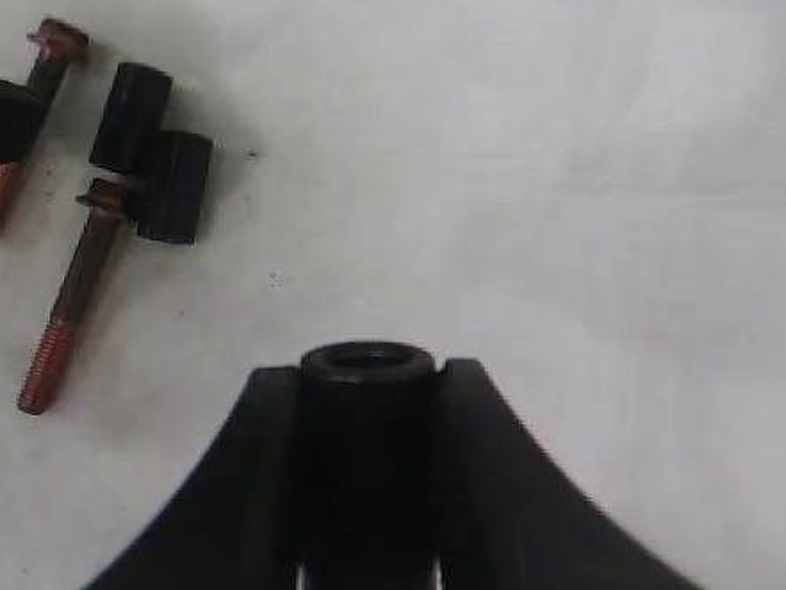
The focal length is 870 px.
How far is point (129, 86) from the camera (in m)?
0.273
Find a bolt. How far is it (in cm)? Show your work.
Position in the image: (107, 196)
Endpoints: (42, 412), (110, 183)
Apparent span = sqrt((110 - 42)^2 + (412 - 183)^2) = 239 px
Physical span: about 7.3 cm
Distance = focal length * physical span / apparent span = 870 * 7.3 / 239 = 26.6 cm
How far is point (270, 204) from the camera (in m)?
0.278
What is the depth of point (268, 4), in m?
0.289
